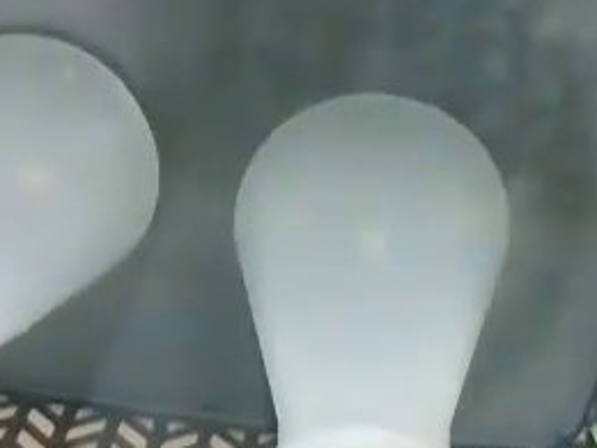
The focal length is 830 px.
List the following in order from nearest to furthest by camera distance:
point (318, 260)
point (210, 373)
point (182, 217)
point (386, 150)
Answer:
point (318, 260)
point (386, 150)
point (182, 217)
point (210, 373)

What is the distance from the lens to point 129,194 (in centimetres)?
24.4

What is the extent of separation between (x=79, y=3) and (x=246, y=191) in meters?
0.077

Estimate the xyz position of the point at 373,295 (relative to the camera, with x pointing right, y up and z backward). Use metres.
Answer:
(0.016, -0.016, -0.182)

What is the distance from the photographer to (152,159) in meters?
0.255

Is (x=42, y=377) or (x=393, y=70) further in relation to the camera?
(x=42, y=377)

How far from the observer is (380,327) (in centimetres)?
17.2

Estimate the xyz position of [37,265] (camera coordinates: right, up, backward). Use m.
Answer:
(-0.065, -0.010, -0.202)

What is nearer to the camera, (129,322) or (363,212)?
(363,212)

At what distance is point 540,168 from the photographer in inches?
10.04

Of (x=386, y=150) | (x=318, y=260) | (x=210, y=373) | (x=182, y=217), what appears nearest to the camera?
(x=318, y=260)

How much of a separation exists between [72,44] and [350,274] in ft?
0.383

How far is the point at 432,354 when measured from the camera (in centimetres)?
17.2

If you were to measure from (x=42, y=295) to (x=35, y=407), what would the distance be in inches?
4.59

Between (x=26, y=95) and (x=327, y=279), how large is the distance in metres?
0.099

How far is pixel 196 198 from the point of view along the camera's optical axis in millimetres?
266

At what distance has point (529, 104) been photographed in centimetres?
24.6

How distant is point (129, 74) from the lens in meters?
0.249

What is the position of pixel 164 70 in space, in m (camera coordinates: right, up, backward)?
(-0.040, 0.047, -0.248)

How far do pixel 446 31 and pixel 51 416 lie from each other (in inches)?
7.85

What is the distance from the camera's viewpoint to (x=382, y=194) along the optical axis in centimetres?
21.1

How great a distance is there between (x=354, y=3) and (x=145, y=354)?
145 mm

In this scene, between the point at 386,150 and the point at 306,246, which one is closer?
the point at 306,246
